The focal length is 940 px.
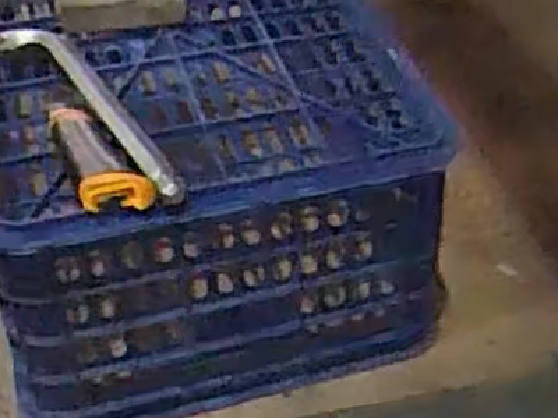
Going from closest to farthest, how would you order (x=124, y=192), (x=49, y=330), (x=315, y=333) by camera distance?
(x=124, y=192)
(x=49, y=330)
(x=315, y=333)

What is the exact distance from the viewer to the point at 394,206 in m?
0.623

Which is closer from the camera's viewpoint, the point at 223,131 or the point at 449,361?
the point at 223,131

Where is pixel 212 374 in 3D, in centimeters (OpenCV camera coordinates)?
(-4.8, 12.0, 68.6)

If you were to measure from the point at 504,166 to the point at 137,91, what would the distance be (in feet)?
1.174

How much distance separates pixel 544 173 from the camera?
2.795 feet

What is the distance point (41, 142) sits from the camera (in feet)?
2.136

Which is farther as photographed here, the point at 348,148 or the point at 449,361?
the point at 449,361

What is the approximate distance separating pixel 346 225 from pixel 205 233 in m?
0.096

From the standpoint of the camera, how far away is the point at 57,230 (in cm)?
56.9

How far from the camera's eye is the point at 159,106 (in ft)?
2.245

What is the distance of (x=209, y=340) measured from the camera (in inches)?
26.19

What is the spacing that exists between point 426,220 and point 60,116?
262mm

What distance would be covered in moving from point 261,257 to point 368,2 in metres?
0.544

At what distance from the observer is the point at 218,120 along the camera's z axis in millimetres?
666

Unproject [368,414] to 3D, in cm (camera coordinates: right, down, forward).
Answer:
(6.5, 14.9, 67.8)

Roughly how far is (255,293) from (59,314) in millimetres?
130

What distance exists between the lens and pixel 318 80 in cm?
68.5

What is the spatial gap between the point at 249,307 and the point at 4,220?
17.8 centimetres

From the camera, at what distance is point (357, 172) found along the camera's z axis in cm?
60.3

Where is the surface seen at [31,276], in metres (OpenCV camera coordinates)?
(-0.152, 0.042, 0.587)

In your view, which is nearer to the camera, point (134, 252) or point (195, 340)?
point (134, 252)

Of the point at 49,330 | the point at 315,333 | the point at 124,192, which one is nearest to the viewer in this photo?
the point at 124,192
